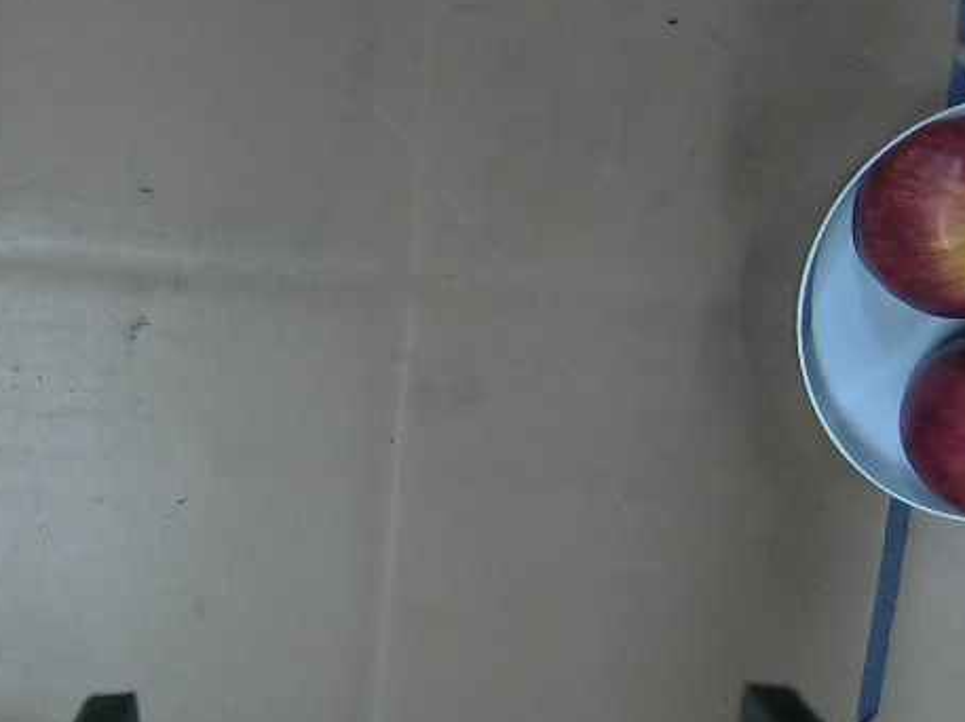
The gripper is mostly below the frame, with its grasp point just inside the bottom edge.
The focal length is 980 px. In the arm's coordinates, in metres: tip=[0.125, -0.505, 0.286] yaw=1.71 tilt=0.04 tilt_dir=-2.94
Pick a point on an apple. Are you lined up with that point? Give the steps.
Apple: pixel (944, 199)
Going straight down, the gripper lands at: (395, 447)
Gap right in the picture ~ 0.205 m
Gap up in the picture ~ 0.099 m
Picture right, in the arm's axes = (cos(yaw), sin(yaw)) = (cos(1.71), sin(1.71)) = (-0.139, 0.990)
Picture up, in the arm's axes = (-sin(yaw), cos(yaw)) = (-0.990, -0.139)
Move = gap right * picture right + gap up * picture up = 0.205 * (-0.139, 0.990) + 0.099 * (-0.990, -0.139) = (-0.127, 0.189) m
New position = tip + move = (0.125, -0.505) + (-0.127, 0.189) = (-0.002, -0.316) m
Distance to move = sqrt((-0.127)**2 + 0.189**2) = 0.228 m
Lined up (within 0.02 m)? 0.228 >= 0.02, so no
